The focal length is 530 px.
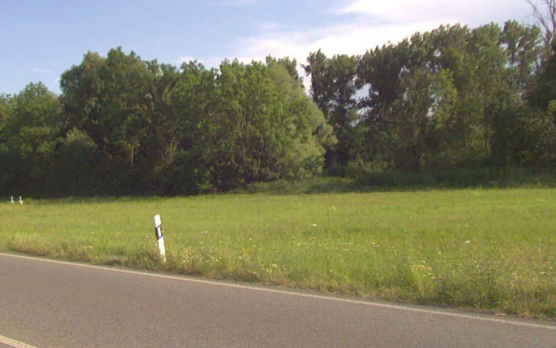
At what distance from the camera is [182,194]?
5498 centimetres

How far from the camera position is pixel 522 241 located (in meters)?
11.8

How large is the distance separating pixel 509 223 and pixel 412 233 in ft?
11.2

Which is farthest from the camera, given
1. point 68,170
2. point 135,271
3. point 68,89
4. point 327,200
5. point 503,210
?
point 68,89

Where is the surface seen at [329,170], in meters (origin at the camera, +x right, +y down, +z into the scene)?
(5.03, -0.33, 55.03)

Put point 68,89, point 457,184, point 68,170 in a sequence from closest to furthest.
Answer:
point 457,184 < point 68,170 < point 68,89

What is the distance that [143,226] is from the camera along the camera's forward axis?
2202 cm

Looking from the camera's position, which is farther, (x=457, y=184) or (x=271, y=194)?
(x=271, y=194)

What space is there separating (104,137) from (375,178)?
3188 cm

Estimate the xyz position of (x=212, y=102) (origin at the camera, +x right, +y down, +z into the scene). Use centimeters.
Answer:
(-608, -640, 4876)

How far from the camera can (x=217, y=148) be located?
5500 cm

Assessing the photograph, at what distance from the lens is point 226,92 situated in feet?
179

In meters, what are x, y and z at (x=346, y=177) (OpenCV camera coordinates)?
(6.72, 0.33, 54.86)

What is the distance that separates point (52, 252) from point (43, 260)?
31.4 inches

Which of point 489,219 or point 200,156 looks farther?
point 200,156

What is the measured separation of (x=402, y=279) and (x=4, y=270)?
729 cm

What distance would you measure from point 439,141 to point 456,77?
10405 millimetres

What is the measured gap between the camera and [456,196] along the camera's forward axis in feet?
112

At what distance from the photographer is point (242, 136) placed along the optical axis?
5445cm

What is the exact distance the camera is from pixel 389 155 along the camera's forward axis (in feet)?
151

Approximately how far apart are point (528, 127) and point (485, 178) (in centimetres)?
464

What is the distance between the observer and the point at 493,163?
51.3 meters

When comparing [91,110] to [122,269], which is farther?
[91,110]
